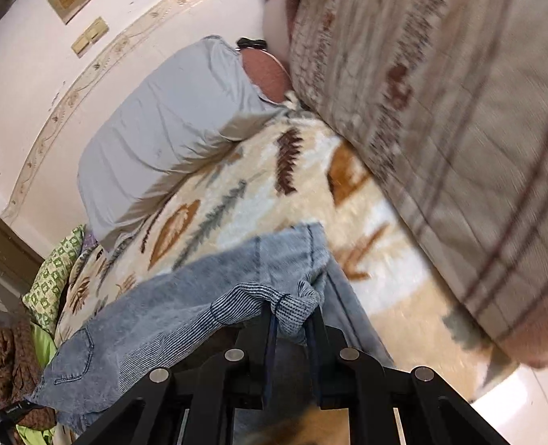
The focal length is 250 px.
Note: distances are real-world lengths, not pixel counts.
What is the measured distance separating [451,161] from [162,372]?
0.649ft

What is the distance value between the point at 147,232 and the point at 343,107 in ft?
1.664

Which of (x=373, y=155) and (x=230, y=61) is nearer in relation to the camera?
(x=373, y=155)

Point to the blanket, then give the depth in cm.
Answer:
(268,192), 37.7 cm

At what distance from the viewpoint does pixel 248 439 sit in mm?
156

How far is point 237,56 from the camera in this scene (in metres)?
0.575

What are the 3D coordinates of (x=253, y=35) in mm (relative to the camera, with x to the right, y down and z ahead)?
(-85, -692, 725)

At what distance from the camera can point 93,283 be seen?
23.45 inches

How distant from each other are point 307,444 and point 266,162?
42.1 centimetres

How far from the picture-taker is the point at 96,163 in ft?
1.950

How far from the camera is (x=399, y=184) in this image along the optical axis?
0.695 feet

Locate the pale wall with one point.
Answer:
[21, 99]

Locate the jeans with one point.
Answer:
(187, 300)

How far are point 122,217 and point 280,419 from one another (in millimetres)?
609

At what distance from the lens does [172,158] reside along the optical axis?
54.4 cm

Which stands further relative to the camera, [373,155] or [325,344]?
[373,155]

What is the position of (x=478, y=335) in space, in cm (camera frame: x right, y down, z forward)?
(14.7, 7.9, 12.0)

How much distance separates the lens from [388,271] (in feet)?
0.620

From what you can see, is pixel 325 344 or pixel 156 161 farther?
pixel 156 161

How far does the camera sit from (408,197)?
7.75 inches
